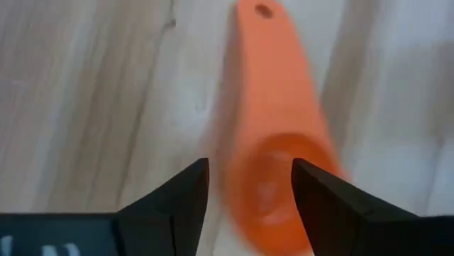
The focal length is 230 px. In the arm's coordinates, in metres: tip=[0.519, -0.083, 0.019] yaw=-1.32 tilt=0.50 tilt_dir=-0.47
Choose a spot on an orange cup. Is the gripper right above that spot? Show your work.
Orange cup: pixel (276, 163)
Spot straight below the gripper: (252, 169)
Gap right in the picture: about 0.013 m
Gap up in the picture: about 0.002 m
Picture right, in the arm's axes = (cos(yaw), sin(yaw)) = (cos(-1.32), sin(-1.32)) = (0.248, -0.969)
Picture up, in the arm's axes = (-sin(yaw), cos(yaw)) = (0.969, 0.248)
Move = gap right * picture right + gap up * picture up = 0.013 * (0.248, -0.969) + 0.002 * (0.969, 0.248) = (0.005, -0.012) m
Target = tip + move = (0.519, -0.083) + (0.005, -0.012) = (0.524, -0.095) m
Length of the move = sqrt(0.005^2 + (-0.012)^2) = 0.013 m
Lined up (within 0.02 m)? 0.013 < 0.02, so yes
